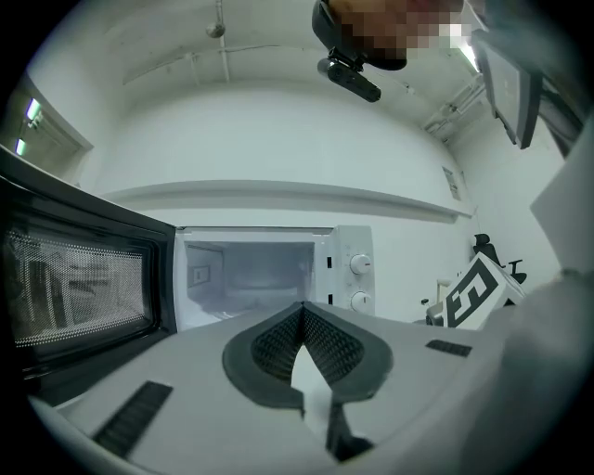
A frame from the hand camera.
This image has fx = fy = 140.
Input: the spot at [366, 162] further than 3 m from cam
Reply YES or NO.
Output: NO
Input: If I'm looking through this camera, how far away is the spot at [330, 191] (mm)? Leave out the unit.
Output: 1003
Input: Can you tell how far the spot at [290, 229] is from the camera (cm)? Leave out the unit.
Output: 27.3
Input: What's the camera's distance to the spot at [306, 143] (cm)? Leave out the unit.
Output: 96.5
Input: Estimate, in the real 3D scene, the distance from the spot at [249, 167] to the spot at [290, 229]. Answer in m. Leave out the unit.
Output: 0.797
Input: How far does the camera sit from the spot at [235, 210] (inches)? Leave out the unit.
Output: 36.7
